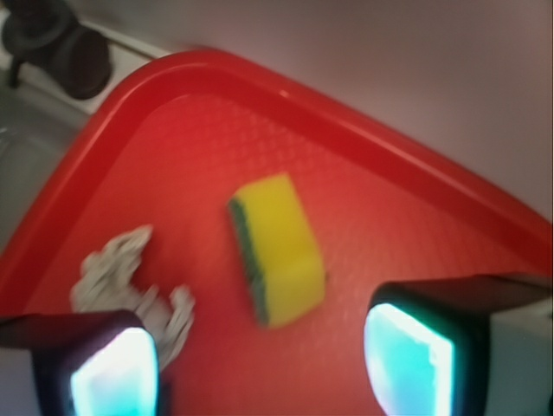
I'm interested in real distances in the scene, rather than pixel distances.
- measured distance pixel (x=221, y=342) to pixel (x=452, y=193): 0.138 m
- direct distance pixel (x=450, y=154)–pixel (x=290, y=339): 0.123 m
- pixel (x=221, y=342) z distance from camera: 0.133 m
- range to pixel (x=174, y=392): 0.128 m
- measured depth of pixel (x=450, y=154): 0.142 m
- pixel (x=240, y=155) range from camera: 0.153 m
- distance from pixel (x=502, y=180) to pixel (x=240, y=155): 0.137 m
